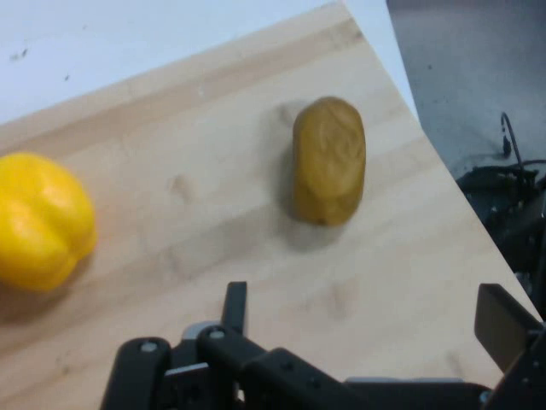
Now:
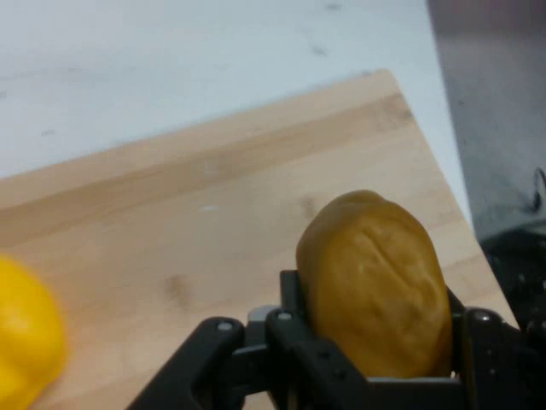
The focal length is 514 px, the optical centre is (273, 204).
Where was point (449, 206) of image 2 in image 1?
[398, 103]
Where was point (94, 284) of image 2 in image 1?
[111, 187]
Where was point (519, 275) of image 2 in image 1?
[492, 207]
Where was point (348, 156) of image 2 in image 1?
[311, 71]
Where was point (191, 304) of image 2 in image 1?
[193, 197]
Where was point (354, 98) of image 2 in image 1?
[312, 25]
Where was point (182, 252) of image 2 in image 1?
[181, 157]
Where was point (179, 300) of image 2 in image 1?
[182, 194]
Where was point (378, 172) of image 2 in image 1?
[337, 82]
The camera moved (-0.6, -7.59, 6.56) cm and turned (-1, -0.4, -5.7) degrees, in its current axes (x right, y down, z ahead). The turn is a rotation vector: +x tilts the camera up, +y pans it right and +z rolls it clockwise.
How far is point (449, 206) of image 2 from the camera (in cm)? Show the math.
Match in image 1: (398, 103)
Lens distortion: small
Without the rotation = (398, 103) rotated by (1, 0.4, 5.7) degrees = (412, 107)
Parallax in y = 107 - 206 = -99 px
Pixels from centre = 107 - 204 = -97 px
Depth = (focal length * move down - pixels from centre * move ahead) / parallax = (514 * (-7.59) - (-97) * 6.56) / (-99) = (-3901.26 - (-636.32)) / (-99) = -3264.94 / (-99) = 33.0 cm
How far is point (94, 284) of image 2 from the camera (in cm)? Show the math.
Match in image 1: (111, 187)
Lens distortion: small
Without the rotation = (111, 187) rotated by (1, 0.4, 5.7) degrees = (118, 162)
Parallax in y = 162 - 284 = -122 px
Pixels from centre = 162 - 204 = -42 px
Depth = (focal length * move down - pixels from centre * move ahead) / parallax = (514 * (-7.59) - (-42) * 6.56) / (-122) = (-3901.26 - (-275.52)) / (-122) = -3625.74 / (-122) = 29.7 cm
